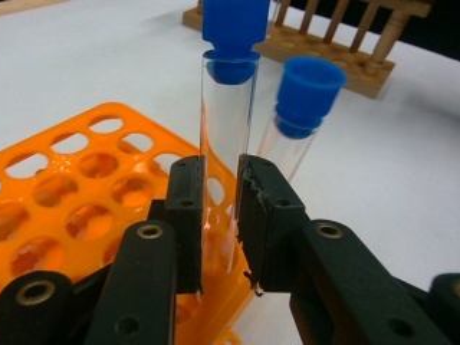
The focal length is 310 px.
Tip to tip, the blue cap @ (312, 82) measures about 2.3cm.
